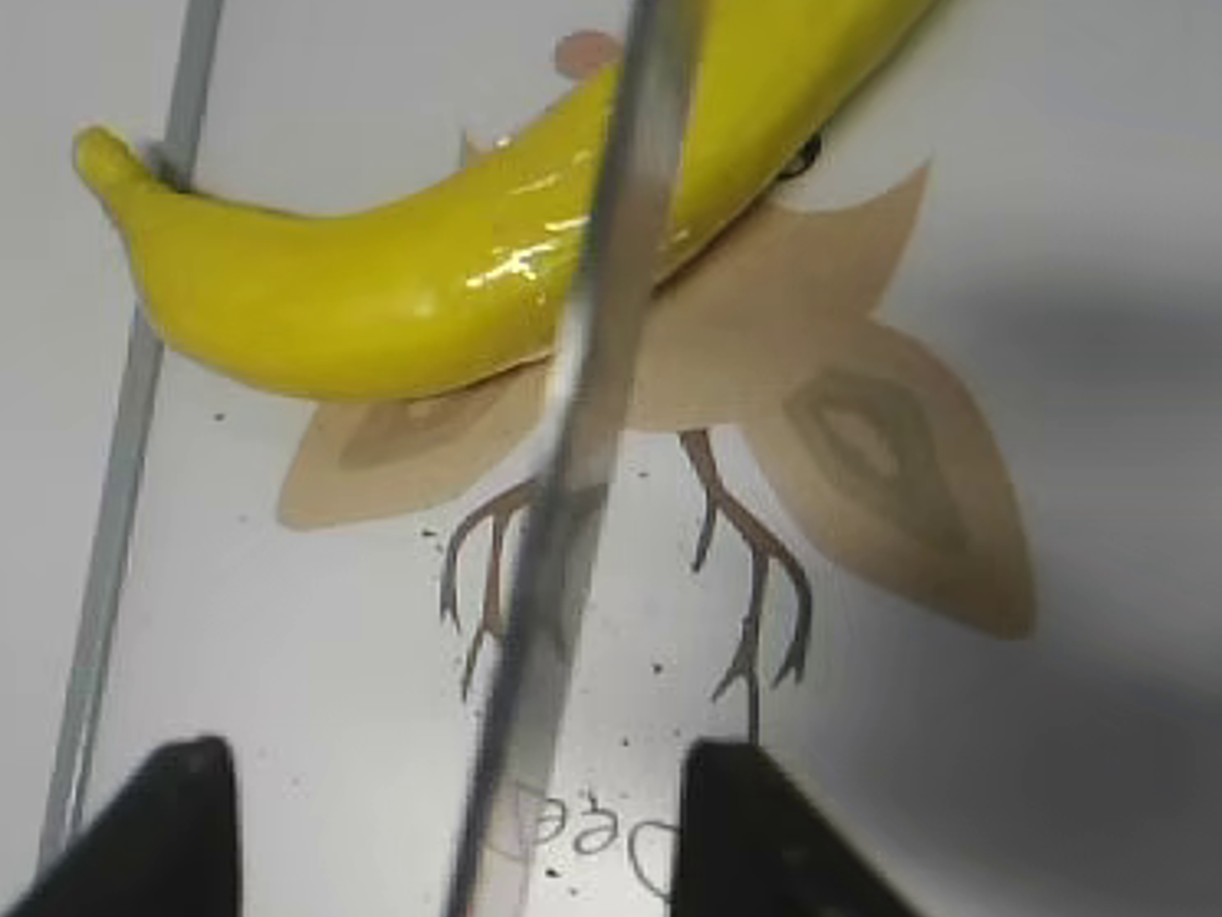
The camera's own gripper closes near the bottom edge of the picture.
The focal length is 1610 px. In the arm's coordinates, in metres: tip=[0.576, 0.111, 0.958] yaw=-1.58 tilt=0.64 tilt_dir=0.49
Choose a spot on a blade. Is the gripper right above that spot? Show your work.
Blade: pixel (494, 780)
Spot straight below the gripper: (774, 803)
Offset right in the image ~ -0.049 m
Offset up in the image ~ 0.004 m
Image right, in the arm's axes = (cos(yaw), sin(yaw)) = (cos(-1.58), sin(-1.58)) = (-0.009, -1.000)
Image up, in the arm's axes = (-sin(yaw), cos(yaw)) = (1.000, -0.009)
Move = offset right * image right + offset up * image up = -0.049 * (-0.009, -1.000) + 0.004 * (1.000, -0.009) = (0.004, 0.049) m
New position = tip + move = (0.576, 0.111) + (0.004, 0.049) = (0.580, 0.160) m
Length of the move = sqrt(0.004**2 + 0.049**2) = 0.049 m
Lined up (within 0.02 m)? 0.049 >= 0.02, so no
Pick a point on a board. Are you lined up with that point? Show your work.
Board: pixel (1138, 192)
Spot straight below the gripper: (774, 803)
Offset right in the image ~ 0.064 m
Offset up in the image ~ 0.103 m
Image right, in the arm's axes = (cos(yaw), sin(yaw)) = (cos(-1.58), sin(-1.58)) = (-0.009, -1.000)
Image up, in the arm's axes = (-sin(yaw), cos(yaw)) = (1.000, -0.009)
Move = offset right * image right + offset up * image up = 0.064 * (-0.009, -1.000) + 0.103 * (1.000, -0.009) = (0.102, -0.065) m
New position = tip + move = (0.576, 0.111) + (0.102, -0.065) = (0.678, 0.046) m
Length of the move = sqrt(0.102**2 + (-0.065)**2) = 0.121 m
Lined up (within 0.02 m)? 0.121 >= 0.02, so no
